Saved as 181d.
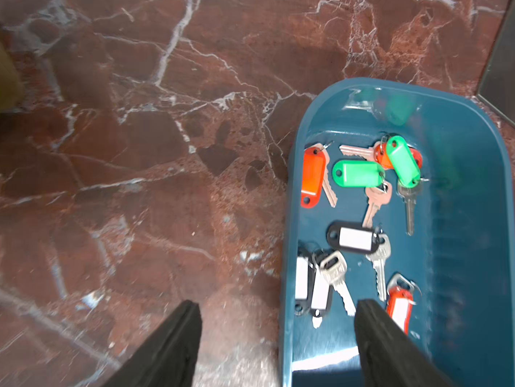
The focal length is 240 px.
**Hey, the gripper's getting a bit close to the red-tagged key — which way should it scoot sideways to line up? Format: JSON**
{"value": "right"}

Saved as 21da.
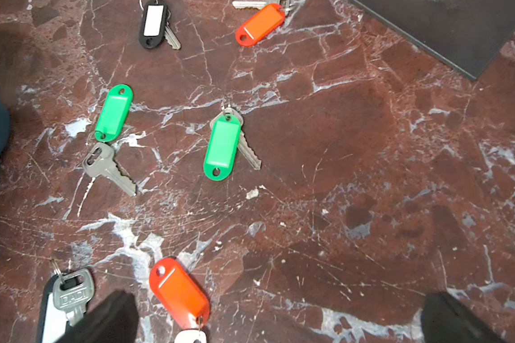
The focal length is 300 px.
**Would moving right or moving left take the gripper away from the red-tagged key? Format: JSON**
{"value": "right"}

